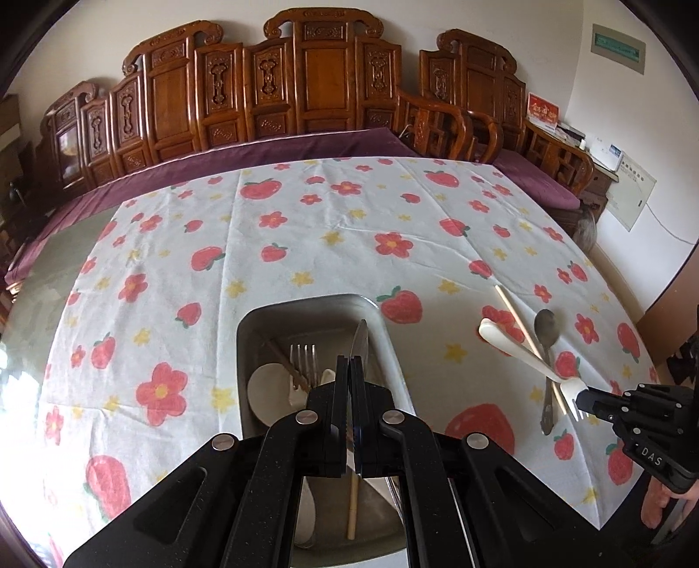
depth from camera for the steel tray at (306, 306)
Around 235 mm
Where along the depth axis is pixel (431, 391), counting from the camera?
Around 238 mm
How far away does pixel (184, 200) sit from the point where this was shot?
Around 444 mm
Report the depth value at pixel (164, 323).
Around 268 mm
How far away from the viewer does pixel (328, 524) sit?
Around 157 mm
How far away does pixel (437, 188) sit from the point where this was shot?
Around 496 mm
